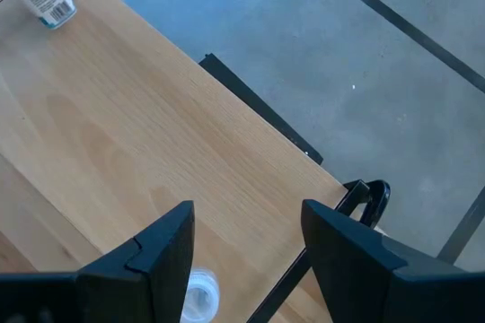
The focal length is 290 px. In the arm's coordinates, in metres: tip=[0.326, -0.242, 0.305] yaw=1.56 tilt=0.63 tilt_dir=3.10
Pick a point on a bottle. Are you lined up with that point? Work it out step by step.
Bottle: pixel (52, 13)
Going straight down, the gripper lands at: (231, 229)
Offset right in the image ≈ -0.173 m
Offset up in the image ≈ 0.198 m
Image right, in the arm's axes = (cos(yaw), sin(yaw)) = (cos(1.56), sin(1.56)) = (0.011, 1.000)
Image up, in the arm's axes = (-sin(yaw), cos(yaw)) = (-1.000, 0.011)
Move = offset right × image right + offset up × image up = -0.173 × (0.011, 1.000) + 0.198 × (-1.000, 0.011) = (-0.200, -0.171) m
Goal = tip + move = (0.326, -0.242) + (-0.200, -0.171) = (0.126, -0.413) m
Distance to move = √((-0.200)² + (-0.171)²) = 0.263 m
Lined up (within 0.02 m)? 0.263 ≥ 0.02, so no
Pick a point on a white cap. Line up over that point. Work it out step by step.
White cap: pixel (202, 295)
Going straight down, the gripper lands at: (231, 229)
Offset right in the image ≈ -0.022 m
Offset up in the image ≈ -0.047 m
Image right, in the arm's axes = (cos(yaw), sin(yaw)) = (cos(1.56), sin(1.56)) = (0.011, 1.000)
Image up, in the arm's axes = (-sin(yaw), cos(yaw)) = (-1.000, 0.011)
Move = offset right × image right + offset up × image up = -0.022 × (0.011, 1.000) + (-0.047) × (-1.000, 0.011) = (0.047, -0.023) m
Goal = tip + move = (0.326, -0.242) + (0.047, -0.023) = (0.373, -0.265) m
Distance to move = √(0.047² + (-0.023)²) = 0.052 m
Lined up already (within 0.02 m)? 0.052 ≥ 0.02, so no
